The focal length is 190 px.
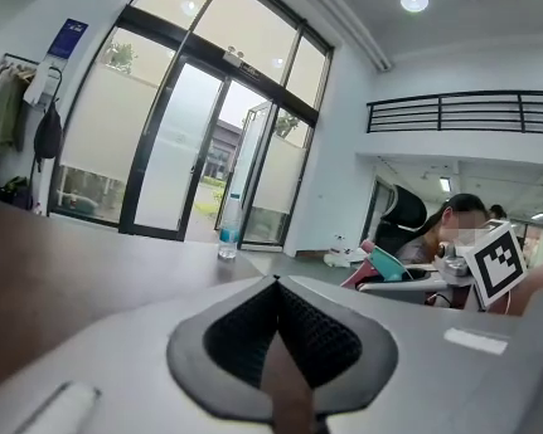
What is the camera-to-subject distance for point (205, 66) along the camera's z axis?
1.922m

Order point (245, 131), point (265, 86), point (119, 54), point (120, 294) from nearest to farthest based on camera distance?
point (120, 294) → point (119, 54) → point (265, 86) → point (245, 131)

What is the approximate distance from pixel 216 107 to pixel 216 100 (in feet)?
0.364

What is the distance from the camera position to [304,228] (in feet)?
10.856

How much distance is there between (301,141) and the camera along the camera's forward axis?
3.186 m

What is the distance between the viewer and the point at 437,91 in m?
2.376

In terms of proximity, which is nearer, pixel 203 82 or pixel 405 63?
pixel 203 82

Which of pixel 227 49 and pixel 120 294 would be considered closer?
pixel 120 294

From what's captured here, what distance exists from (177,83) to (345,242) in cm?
432.8

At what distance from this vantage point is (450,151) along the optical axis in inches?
90.66

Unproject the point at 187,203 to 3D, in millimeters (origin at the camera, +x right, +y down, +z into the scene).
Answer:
(-1089, -158, 2348)

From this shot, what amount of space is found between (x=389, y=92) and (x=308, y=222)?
338.2 centimetres

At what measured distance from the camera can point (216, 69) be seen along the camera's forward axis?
199.6 cm

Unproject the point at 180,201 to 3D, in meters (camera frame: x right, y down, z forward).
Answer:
(-1.174, -0.172, 2.338)

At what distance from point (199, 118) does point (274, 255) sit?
92.18 inches

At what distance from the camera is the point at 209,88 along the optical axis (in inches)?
82.13

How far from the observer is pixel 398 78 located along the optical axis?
2.994 meters

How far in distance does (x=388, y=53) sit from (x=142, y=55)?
192.20 inches

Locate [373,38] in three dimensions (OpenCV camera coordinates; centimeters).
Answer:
(213.2, -360.4, 256.0)

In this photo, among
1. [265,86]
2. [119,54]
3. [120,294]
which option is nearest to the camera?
[120,294]

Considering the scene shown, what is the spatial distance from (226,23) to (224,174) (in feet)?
7.618

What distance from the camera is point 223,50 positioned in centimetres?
191.6

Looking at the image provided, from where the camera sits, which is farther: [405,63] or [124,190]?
[405,63]
